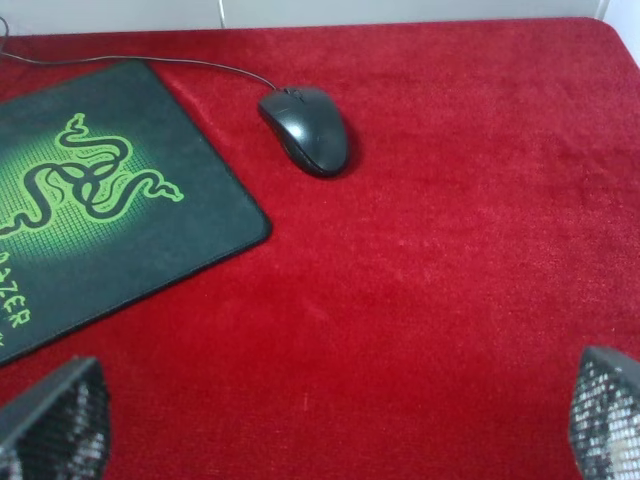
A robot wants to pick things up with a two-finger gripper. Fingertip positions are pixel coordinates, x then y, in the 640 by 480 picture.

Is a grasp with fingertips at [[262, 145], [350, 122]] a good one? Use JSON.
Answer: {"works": true}

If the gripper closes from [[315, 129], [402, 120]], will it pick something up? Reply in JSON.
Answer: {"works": false, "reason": "finger_hits_object"}

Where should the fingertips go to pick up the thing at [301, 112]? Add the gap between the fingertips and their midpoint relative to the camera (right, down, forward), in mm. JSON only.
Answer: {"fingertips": [[268, 148], [347, 118]], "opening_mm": 78, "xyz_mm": [-12, -93, 530]}

